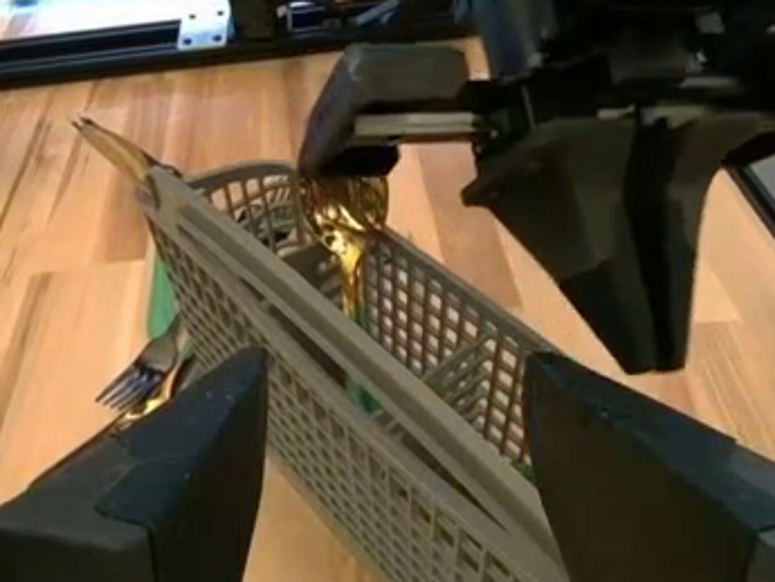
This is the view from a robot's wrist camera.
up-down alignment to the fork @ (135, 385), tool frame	6.7 in down
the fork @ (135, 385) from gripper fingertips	14.6 in
